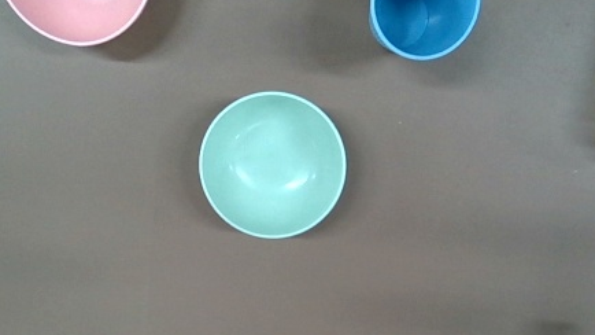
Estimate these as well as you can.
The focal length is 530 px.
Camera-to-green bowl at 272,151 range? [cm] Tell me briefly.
About 53.5 centimetres from the camera.
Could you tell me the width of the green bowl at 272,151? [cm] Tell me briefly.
Maybe 13.5 centimetres.
